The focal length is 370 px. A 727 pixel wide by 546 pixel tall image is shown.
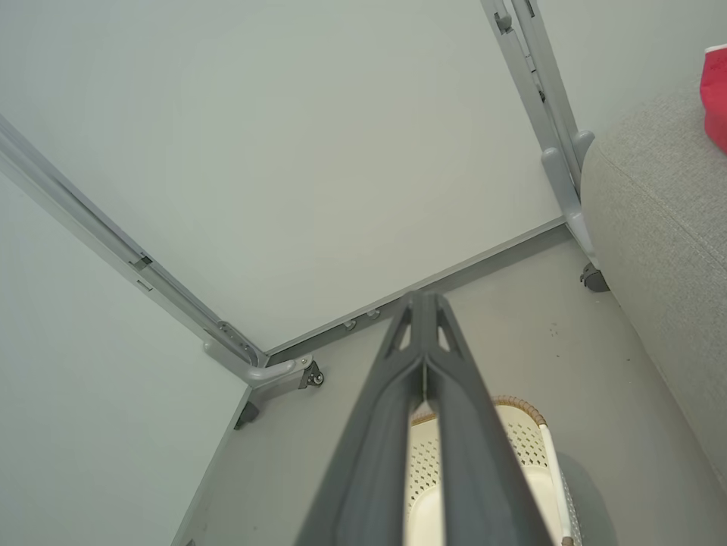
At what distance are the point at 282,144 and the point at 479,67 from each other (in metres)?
0.422

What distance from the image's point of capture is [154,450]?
812 millimetres

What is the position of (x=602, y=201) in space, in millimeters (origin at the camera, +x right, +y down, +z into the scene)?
(282, -85, 407)

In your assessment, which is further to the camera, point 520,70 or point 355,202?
point 355,202

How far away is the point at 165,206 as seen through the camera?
93.1 centimetres

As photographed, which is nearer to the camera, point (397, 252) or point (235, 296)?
point (397, 252)

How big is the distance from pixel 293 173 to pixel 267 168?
2.22 inches

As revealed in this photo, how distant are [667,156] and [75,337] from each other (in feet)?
3.284

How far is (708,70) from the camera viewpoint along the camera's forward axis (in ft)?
0.908

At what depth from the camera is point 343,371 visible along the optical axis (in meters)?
0.996

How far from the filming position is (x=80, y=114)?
2.718 feet

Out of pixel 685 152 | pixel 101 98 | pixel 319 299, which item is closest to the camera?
pixel 685 152

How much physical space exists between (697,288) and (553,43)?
563 mm

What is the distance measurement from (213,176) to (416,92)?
0.482 m

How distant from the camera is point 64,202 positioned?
2.938 ft

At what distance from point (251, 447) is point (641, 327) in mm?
949

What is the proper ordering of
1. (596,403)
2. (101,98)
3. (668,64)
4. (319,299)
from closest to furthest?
(596,403), (668,64), (101,98), (319,299)

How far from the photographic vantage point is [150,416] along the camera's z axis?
0.834 m

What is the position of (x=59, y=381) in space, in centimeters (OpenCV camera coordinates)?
(-55.9, 20.1, 73.5)

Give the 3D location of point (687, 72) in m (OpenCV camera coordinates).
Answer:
(0.582, -0.363, 0.584)

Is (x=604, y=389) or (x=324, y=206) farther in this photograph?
(x=324, y=206)

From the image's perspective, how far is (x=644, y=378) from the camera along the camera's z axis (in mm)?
502

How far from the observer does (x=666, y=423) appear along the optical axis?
1.455 ft
